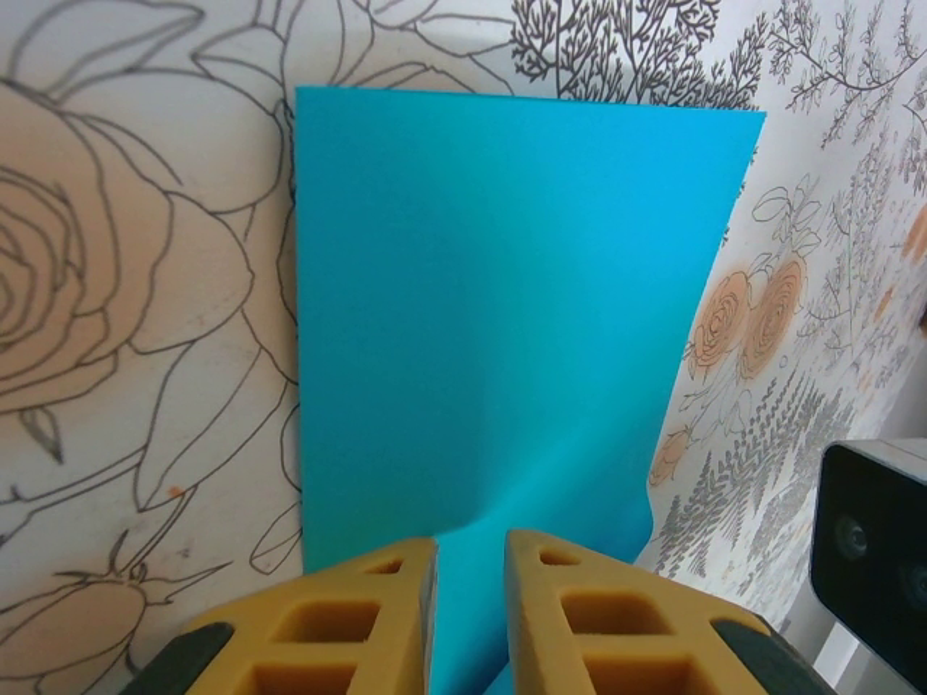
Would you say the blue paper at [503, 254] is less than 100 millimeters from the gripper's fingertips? yep
